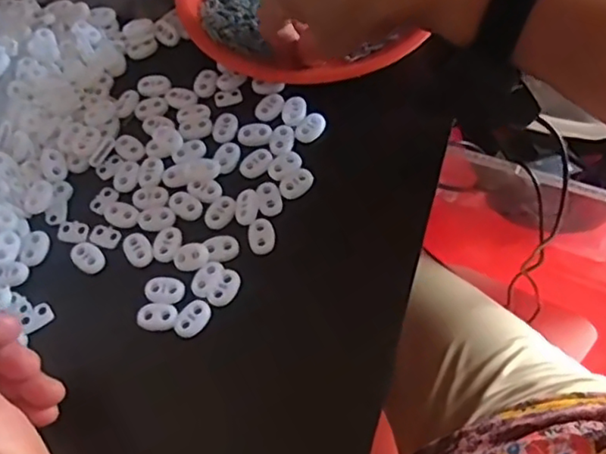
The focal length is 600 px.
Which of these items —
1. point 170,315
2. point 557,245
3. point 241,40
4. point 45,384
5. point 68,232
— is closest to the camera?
point 45,384

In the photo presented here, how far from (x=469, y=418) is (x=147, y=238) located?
0.30 m

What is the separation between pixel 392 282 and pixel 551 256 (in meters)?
0.31

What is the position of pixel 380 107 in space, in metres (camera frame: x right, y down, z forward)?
(0.053, -0.081, 0.405)

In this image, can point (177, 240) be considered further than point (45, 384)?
Yes

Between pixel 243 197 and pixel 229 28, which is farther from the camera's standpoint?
pixel 229 28

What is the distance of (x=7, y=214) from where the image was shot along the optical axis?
36.6cm

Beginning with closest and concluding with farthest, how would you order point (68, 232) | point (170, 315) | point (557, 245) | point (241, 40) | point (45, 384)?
point (45, 384) < point (170, 315) < point (68, 232) < point (241, 40) < point (557, 245)

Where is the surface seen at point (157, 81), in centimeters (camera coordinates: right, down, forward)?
(-10.0, -10.1, 41.4)

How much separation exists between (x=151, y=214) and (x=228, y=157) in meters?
0.06

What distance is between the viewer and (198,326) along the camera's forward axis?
332 millimetres

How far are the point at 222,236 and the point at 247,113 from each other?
0.304 feet

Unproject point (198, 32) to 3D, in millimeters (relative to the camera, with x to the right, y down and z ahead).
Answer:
(-71, -133, 408)

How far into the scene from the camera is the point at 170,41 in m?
0.43

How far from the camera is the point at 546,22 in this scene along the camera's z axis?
30.3 cm

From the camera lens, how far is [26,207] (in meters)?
0.37

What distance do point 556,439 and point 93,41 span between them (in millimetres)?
401

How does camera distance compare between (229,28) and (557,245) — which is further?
(557,245)

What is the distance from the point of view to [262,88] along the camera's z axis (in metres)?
0.41

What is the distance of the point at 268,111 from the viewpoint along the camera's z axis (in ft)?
1.30

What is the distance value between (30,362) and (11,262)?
0.09 meters

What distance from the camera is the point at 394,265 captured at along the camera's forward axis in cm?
41.5

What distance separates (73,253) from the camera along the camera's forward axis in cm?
36.0
